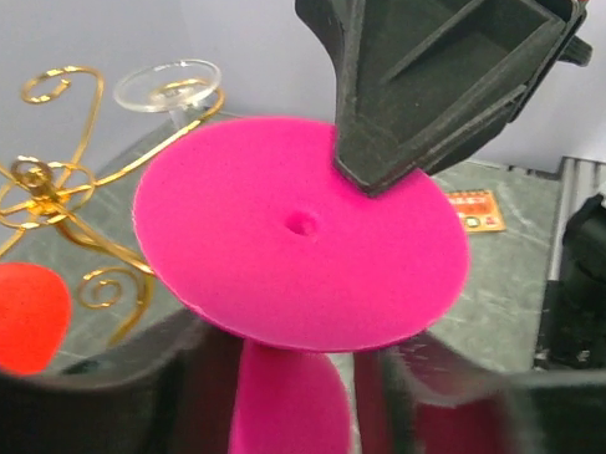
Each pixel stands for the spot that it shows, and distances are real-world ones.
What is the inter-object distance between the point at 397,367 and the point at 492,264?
58.3 centimetres

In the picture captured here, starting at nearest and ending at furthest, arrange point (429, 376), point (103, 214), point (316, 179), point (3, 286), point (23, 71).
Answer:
point (429, 376)
point (316, 179)
point (3, 286)
point (23, 71)
point (103, 214)

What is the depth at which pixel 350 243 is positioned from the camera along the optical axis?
0.107 meters

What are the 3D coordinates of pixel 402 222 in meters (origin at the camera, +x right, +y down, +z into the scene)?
(0.024, -0.001, 0.115)

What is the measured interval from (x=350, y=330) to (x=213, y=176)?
0.154 feet

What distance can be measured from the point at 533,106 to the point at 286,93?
17.20 inches

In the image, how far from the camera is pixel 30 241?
0.738 metres

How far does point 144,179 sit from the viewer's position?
105mm

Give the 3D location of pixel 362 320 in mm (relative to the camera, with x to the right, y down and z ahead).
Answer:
(11, 18, 93)

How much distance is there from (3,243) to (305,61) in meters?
0.567

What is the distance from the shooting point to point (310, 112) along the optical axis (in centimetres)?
93.5

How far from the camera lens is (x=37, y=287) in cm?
20.6

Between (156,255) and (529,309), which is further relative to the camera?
(529,309)

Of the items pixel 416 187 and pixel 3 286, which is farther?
pixel 3 286

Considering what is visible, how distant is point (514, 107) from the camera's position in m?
0.162

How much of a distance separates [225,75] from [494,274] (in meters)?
0.643

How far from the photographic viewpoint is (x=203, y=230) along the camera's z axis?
0.099m

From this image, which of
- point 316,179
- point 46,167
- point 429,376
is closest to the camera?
point 429,376

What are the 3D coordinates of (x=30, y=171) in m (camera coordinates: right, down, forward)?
(-0.155, -0.032, 0.279)

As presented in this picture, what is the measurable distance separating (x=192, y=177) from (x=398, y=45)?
3.00 inches

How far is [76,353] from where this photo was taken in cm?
58.4

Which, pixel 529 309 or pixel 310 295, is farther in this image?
pixel 529 309

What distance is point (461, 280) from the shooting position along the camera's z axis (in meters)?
0.103
